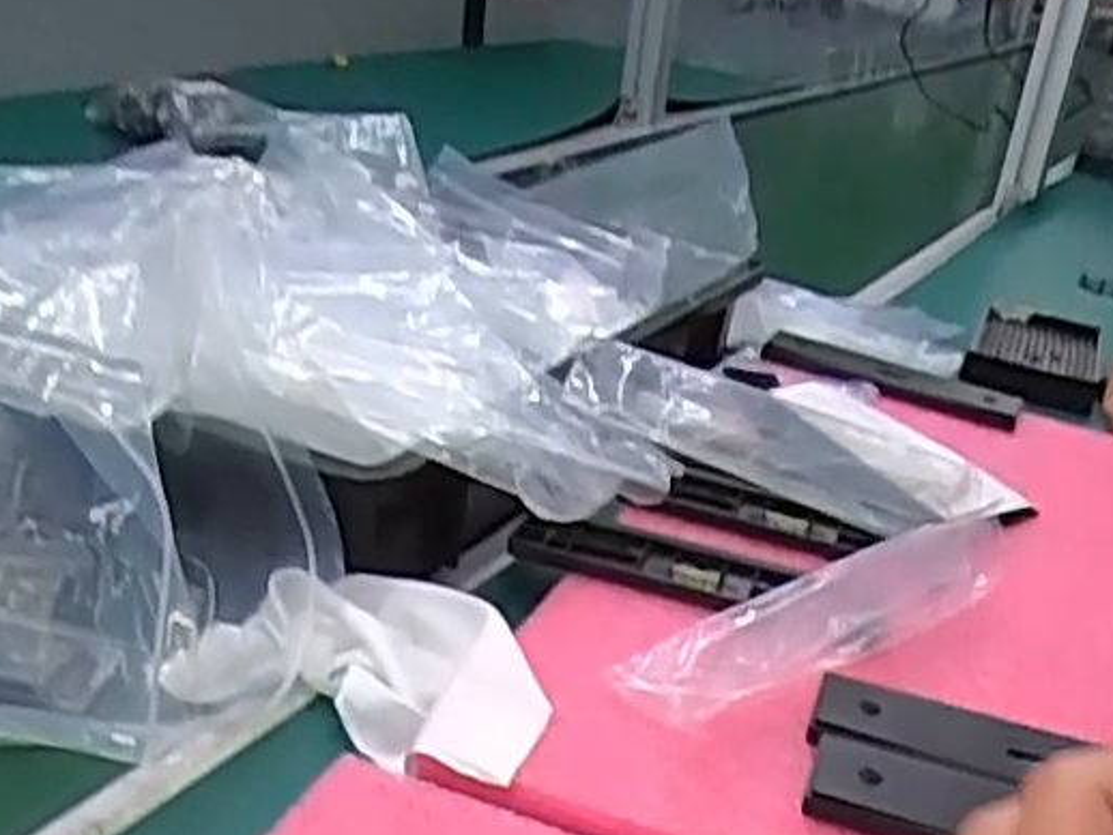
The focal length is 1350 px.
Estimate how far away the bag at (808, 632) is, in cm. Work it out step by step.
Opposite edges: (626, 699), (1002, 539)
Actual size ≈ 16.9 cm
Apparent size = √((1002 - 626)² + (699 - 539)²) = 409 px
Depth = focal length × actual size / apparent size = 1350 × 16.9 / 409 = 55.8 cm
